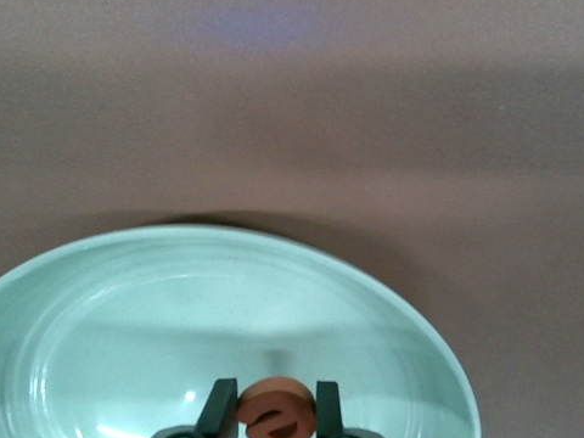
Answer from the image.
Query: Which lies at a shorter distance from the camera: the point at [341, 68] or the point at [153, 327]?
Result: The point at [341, 68].
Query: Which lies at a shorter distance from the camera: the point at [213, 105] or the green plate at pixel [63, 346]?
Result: The point at [213, 105].
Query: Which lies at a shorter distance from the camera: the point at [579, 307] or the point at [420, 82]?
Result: The point at [420, 82].
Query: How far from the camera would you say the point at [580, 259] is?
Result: 164mm.
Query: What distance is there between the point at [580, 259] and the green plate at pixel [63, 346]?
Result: 191mm.
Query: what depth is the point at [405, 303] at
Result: 144mm.
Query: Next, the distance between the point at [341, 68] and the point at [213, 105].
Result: 40mm.
